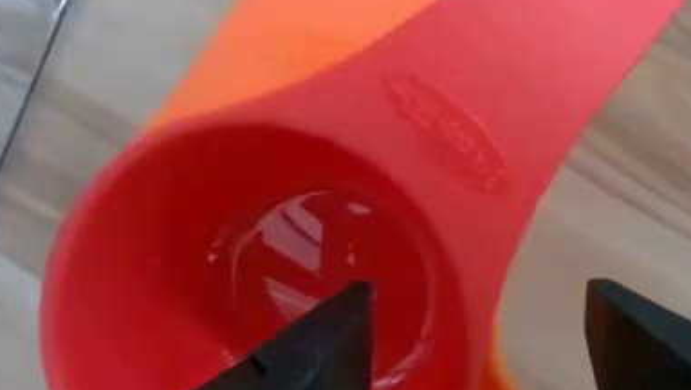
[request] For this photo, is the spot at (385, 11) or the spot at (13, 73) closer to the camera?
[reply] Should be the spot at (385, 11).
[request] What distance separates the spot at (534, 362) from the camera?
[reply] It's roughly 15 cm from the lens.
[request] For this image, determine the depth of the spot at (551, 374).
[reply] That's 15 cm.
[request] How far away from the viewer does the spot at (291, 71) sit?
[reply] Estimated at 15 cm.
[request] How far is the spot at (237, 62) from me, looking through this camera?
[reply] About 16 cm from the camera.
